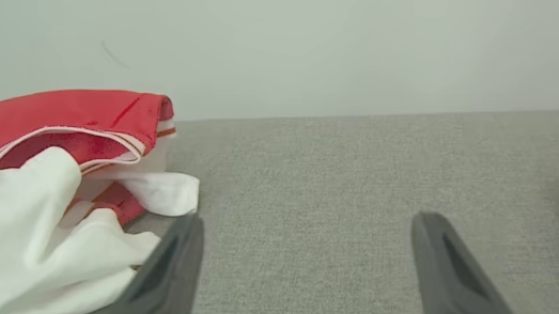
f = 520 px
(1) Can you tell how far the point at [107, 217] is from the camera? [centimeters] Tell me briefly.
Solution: Maybe 26.0cm.
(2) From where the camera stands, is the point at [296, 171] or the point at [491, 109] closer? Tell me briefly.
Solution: The point at [296, 171] is nearer.
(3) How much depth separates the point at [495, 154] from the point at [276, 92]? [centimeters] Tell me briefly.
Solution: Around 27.9cm, I think.
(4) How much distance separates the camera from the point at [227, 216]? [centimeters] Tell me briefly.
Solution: The camera is 30.3cm from the point at [227, 216].
